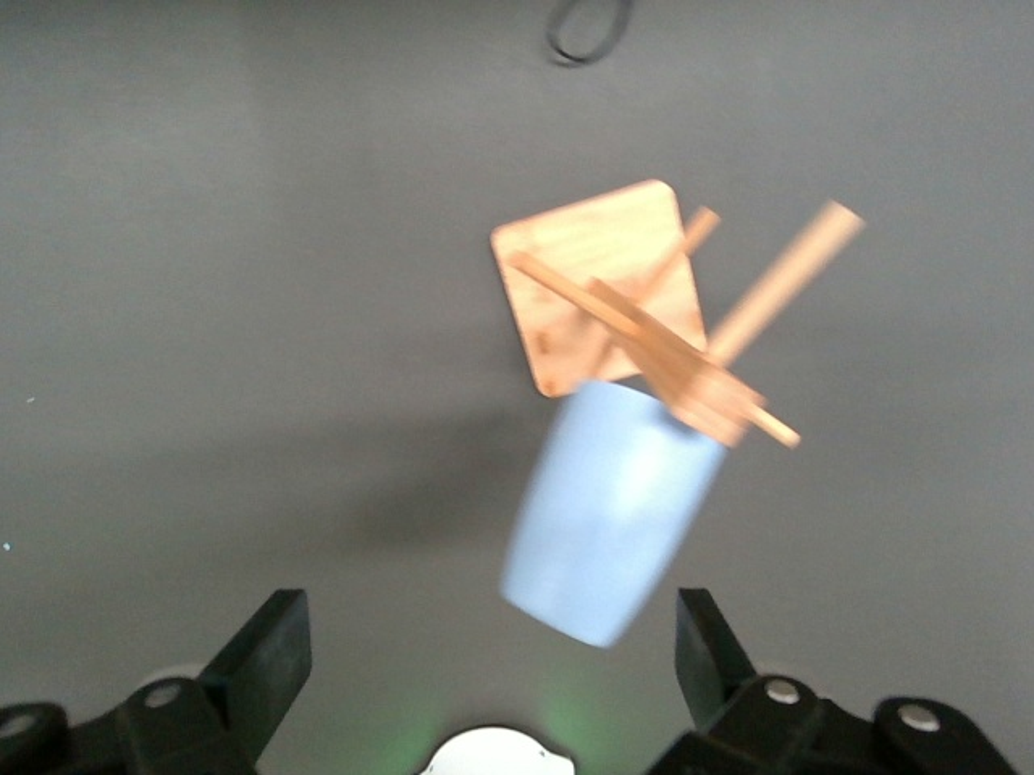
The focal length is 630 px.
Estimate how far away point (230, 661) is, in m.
0.120
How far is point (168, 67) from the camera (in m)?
0.507
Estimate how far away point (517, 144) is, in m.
0.534
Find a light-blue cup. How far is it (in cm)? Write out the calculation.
Pixel: (622, 477)
Edges: (547, 624), (658, 401)
Apparent size = √((658 − 547)² + (624 − 401)²) = 249 px
True size ≈ 11.3 cm
Depth = focal length × true size ÷ apparent size = 630 × 11.3 ÷ 249 = 28.6 cm
